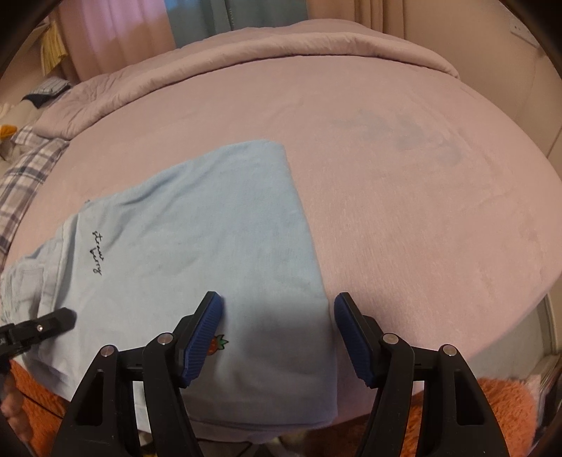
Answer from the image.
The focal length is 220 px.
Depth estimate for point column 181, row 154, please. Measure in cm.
Around 21.0 centimetres

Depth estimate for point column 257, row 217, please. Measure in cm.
Around 14.4 centimetres

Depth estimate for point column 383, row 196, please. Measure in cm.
Around 14.7 centimetres

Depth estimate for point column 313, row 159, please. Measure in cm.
Around 17.7 centimetres

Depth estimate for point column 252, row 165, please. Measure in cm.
Around 16.7 centimetres

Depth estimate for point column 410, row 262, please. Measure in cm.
Around 11.7 centimetres

